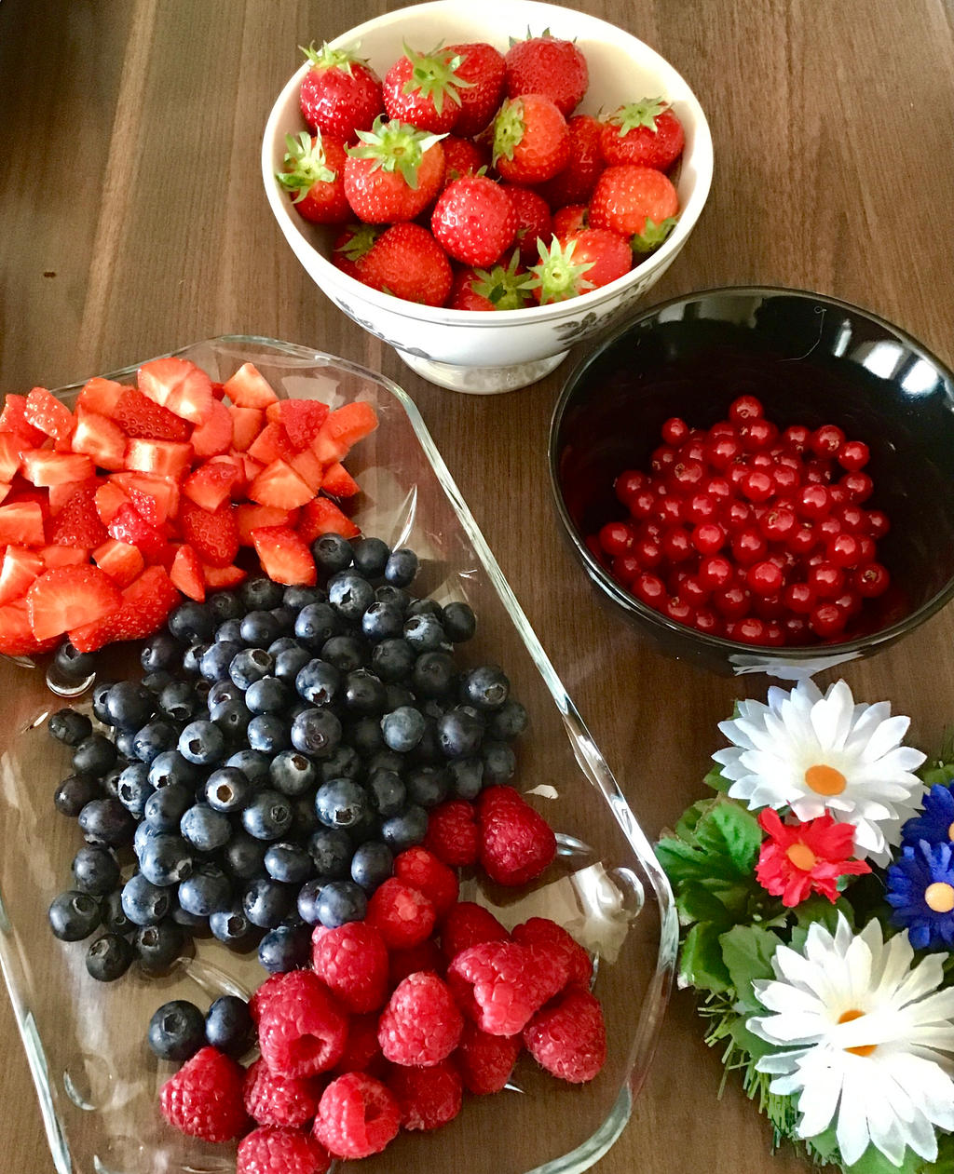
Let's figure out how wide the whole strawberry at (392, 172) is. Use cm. Roughly 3.0 cm.
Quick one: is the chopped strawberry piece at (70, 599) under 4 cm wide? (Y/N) Y.
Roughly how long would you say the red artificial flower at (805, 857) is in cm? Roughly 3.1 cm.
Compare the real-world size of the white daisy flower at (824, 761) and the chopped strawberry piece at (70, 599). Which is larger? The white daisy flower.
